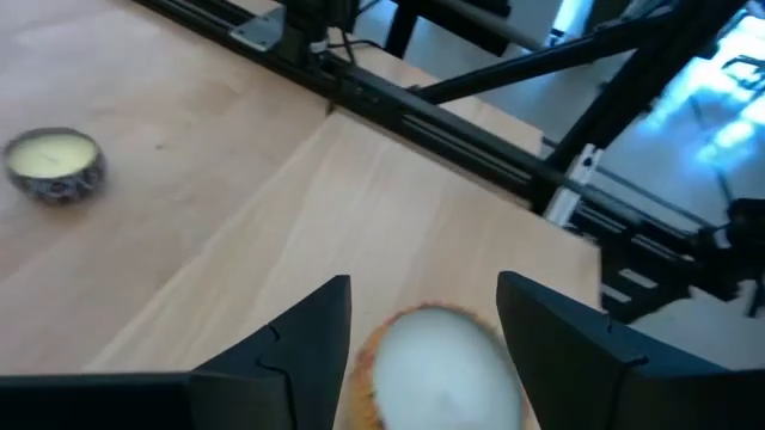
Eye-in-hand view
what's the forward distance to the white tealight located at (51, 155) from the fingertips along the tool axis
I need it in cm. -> 20.8 cm.
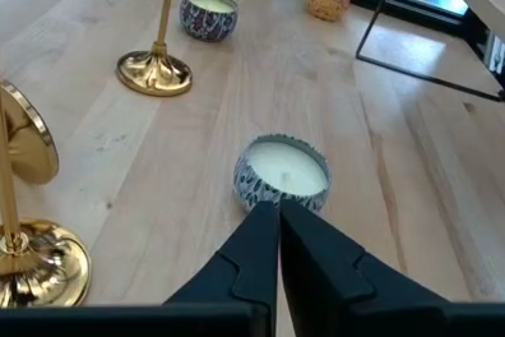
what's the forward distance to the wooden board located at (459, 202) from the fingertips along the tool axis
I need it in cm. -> 20.8 cm.
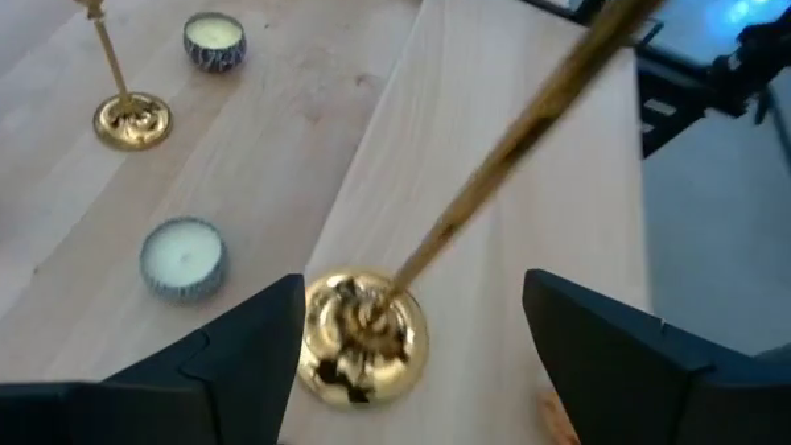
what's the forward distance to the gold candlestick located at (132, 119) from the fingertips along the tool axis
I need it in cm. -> 30.0 cm.
